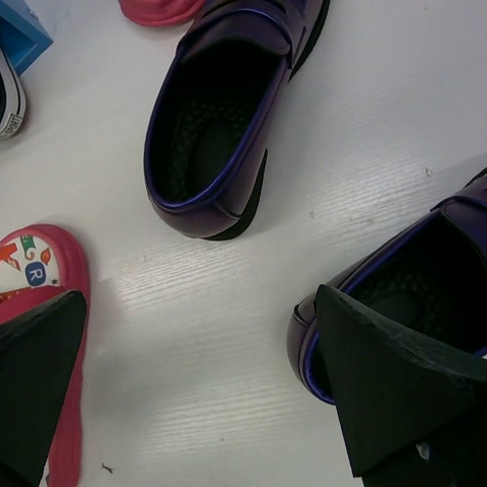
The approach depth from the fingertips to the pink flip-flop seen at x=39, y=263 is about 5.3 inches.
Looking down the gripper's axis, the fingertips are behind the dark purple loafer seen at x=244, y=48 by 7.1 inches.
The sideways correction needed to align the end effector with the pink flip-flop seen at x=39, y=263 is 5.8 inches left.
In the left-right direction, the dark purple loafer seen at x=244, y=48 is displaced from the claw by 1.0 inches right.
